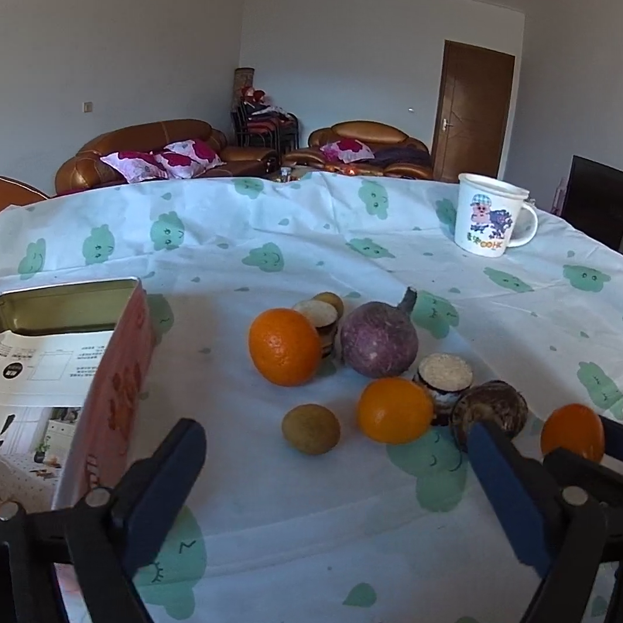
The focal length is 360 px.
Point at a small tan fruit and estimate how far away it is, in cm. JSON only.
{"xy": [311, 427], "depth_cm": 17.0}
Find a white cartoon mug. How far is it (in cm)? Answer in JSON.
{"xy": [497, 219], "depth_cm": 41.0}
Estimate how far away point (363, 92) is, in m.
3.64
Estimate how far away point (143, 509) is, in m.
0.07
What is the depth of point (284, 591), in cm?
11.4
